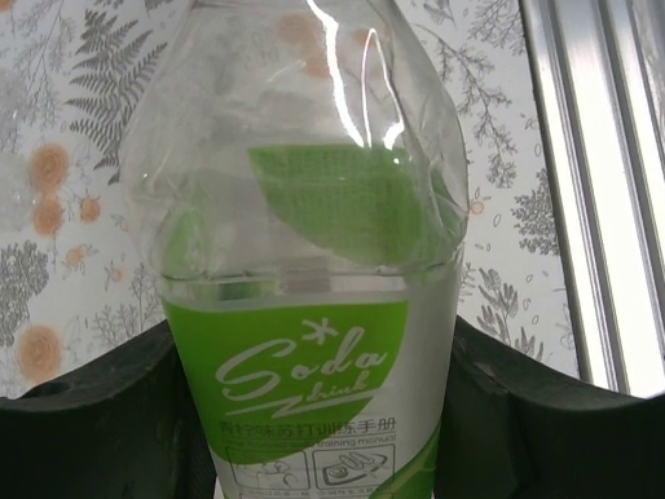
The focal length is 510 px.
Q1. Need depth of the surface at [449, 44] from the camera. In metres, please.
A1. It's roughly 0.338 metres from the lens.

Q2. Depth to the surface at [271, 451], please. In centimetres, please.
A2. Approximately 9.5 centimetres.

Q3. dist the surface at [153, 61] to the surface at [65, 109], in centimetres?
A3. The distance is about 8.7 centimetres.

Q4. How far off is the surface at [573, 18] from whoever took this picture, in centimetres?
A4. Depth: 32.2 centimetres.

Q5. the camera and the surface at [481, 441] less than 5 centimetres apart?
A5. No.

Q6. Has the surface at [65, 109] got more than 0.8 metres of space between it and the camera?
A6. No.

